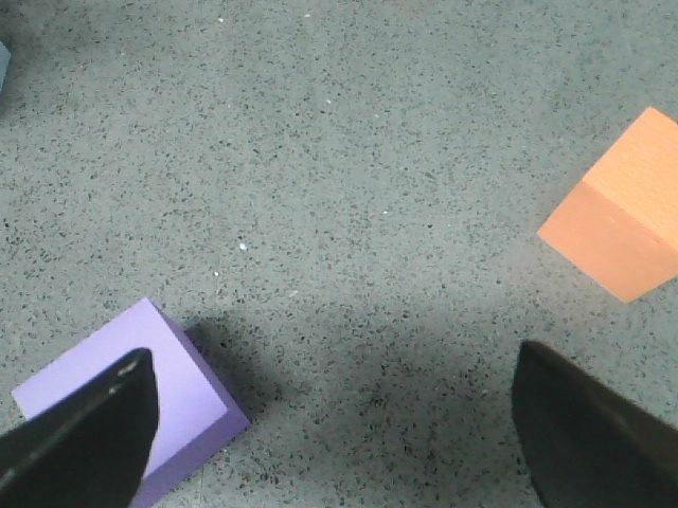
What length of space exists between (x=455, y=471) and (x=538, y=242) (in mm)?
132

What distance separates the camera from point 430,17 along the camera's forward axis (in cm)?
36.2

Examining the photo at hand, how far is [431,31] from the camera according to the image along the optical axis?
1.171 feet

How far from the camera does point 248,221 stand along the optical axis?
0.298m

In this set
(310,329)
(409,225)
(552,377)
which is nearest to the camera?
(552,377)

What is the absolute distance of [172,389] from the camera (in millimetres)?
204

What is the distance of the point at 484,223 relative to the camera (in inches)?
11.83

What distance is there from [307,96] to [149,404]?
0.267m

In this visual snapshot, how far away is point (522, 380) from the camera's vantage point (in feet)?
0.340

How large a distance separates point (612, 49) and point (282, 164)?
237mm

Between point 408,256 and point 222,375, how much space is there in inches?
4.62

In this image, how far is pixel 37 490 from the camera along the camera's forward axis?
69 millimetres

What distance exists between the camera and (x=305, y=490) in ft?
0.803

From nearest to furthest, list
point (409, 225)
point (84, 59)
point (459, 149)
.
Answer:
point (409, 225) → point (459, 149) → point (84, 59)

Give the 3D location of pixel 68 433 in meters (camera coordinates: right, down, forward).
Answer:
(-0.038, 0.027, 0.074)

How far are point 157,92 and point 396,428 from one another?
247 mm

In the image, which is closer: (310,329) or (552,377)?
(552,377)

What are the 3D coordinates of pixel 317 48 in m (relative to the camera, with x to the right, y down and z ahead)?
(-0.012, -0.129, 0.350)

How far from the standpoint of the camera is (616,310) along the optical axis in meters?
0.282

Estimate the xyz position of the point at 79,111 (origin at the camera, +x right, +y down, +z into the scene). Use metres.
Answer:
(-0.158, -0.081, 0.326)

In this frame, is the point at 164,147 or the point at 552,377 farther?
the point at 164,147

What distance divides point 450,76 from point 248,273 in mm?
184

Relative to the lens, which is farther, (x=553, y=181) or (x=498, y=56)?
(x=498, y=56)
